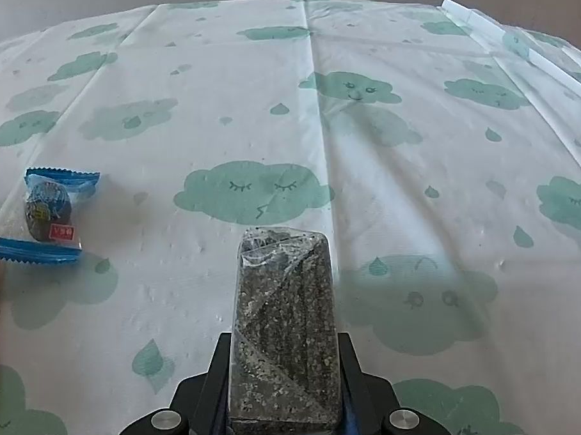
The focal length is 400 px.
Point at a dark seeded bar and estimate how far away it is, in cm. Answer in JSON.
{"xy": [285, 359], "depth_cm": 9.1}
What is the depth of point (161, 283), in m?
0.150
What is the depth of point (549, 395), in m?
0.113
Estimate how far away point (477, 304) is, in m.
0.140
